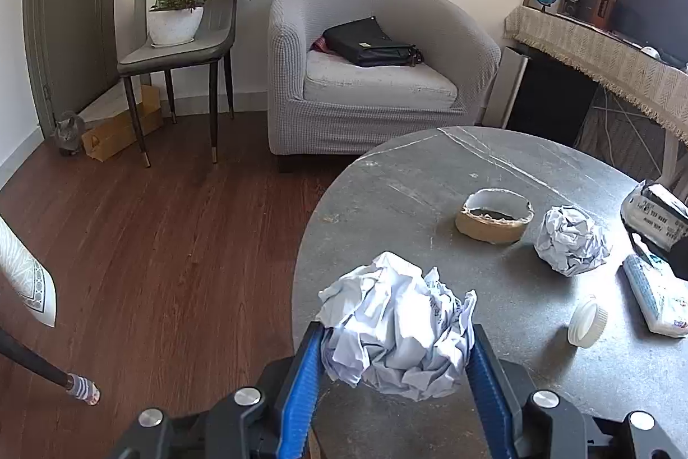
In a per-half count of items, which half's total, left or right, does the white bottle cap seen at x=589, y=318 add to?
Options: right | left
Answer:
right
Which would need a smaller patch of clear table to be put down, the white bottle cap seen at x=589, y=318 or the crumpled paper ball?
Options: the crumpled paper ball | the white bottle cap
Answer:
the white bottle cap
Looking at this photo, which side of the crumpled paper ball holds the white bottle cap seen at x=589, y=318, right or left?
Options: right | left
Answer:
right
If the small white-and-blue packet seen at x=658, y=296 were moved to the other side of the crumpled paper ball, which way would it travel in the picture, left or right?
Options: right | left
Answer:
left
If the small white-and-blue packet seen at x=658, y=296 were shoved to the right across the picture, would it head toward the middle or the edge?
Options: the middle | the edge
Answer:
the edge
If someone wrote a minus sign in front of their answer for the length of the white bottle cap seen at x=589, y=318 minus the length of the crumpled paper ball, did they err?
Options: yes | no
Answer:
no
